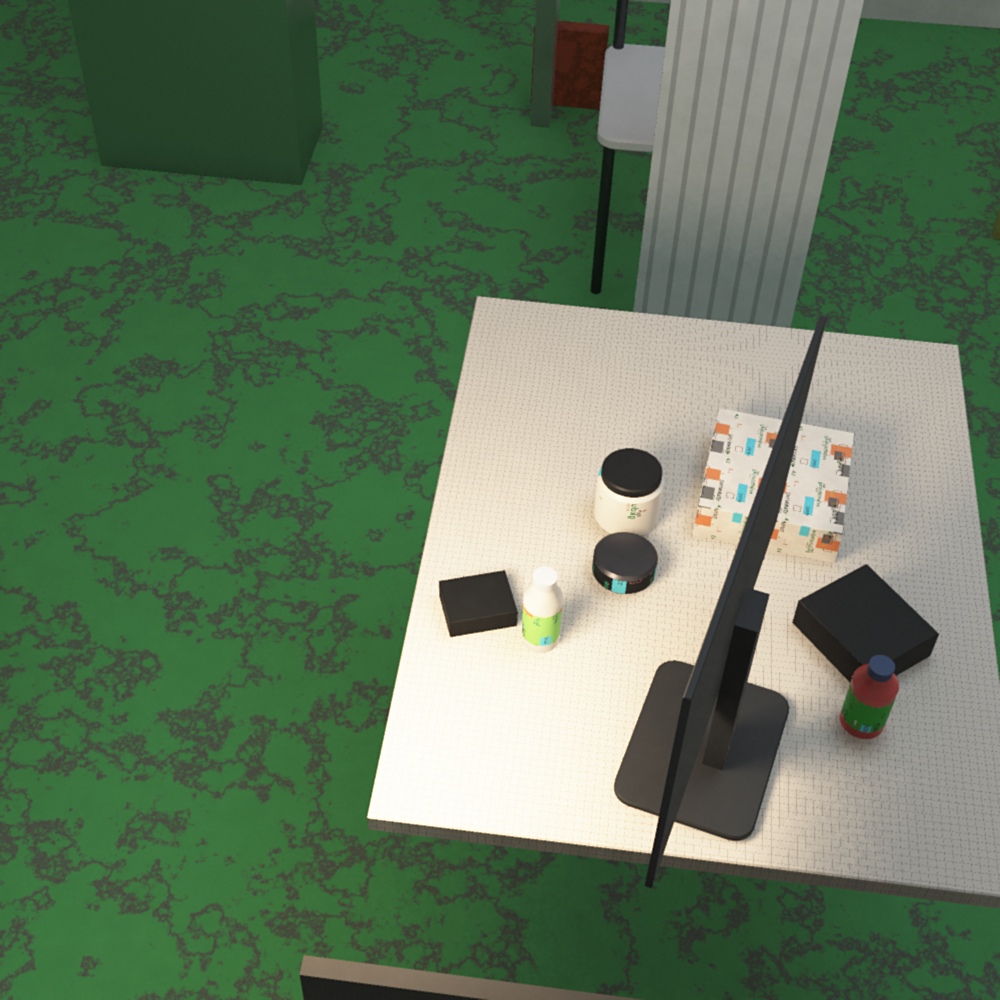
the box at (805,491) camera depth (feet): 6.6
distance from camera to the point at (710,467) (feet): 6.7
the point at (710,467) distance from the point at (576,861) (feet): 3.1
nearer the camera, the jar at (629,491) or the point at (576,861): jar at (629,491)
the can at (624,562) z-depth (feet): 6.4
